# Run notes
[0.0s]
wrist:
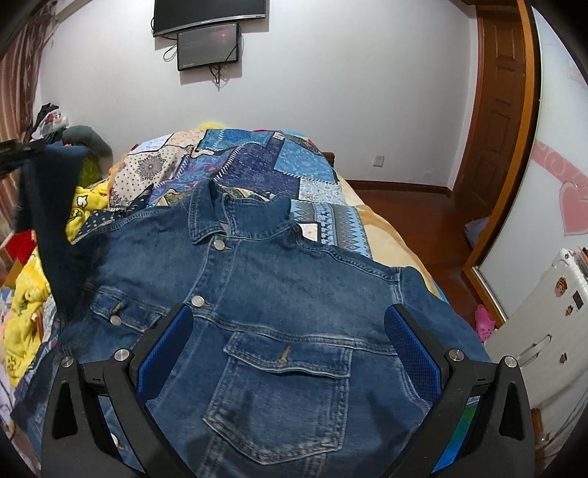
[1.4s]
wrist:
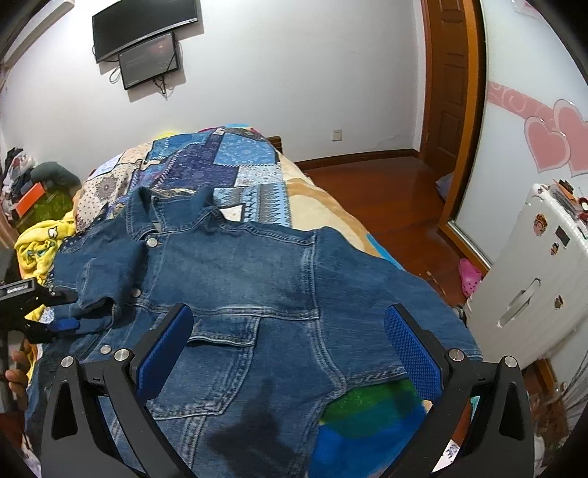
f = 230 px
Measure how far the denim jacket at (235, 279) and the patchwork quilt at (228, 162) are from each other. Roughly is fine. Roughly 48 centimeters.
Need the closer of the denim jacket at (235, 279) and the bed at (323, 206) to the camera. The denim jacket.
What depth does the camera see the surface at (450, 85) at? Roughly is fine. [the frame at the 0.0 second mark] Roughly 113 centimeters.
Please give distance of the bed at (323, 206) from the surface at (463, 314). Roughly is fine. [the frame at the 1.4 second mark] Roughly 74 centimeters.
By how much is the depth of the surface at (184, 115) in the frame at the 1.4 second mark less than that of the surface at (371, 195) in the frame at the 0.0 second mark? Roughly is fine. 45 centimeters.
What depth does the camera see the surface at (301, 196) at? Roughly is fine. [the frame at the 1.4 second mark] Roughly 42 centimeters.
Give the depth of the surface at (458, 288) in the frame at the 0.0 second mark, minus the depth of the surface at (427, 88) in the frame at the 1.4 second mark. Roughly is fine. -35 centimeters.
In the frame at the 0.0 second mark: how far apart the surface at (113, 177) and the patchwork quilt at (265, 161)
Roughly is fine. Roughly 49 centimeters.
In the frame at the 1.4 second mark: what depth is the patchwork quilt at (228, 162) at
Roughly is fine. Roughly 64 centimeters.
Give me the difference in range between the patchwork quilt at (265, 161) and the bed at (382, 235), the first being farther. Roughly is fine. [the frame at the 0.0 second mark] Roughly 24 centimeters.
